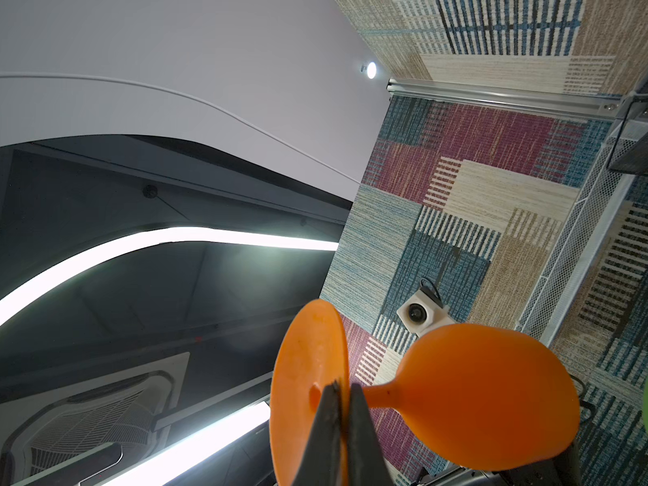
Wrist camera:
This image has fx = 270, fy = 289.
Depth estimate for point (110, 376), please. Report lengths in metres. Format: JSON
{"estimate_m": 1.77}
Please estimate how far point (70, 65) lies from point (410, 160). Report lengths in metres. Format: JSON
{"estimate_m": 1.29}
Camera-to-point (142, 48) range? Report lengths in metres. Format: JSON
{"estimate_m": 1.20}
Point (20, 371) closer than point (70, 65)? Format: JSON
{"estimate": false}
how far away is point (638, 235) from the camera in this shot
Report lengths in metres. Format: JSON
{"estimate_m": 0.51}
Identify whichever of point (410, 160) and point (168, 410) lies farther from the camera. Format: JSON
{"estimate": "point (168, 410)"}
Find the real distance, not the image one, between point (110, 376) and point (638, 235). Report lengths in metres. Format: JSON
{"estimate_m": 2.44}
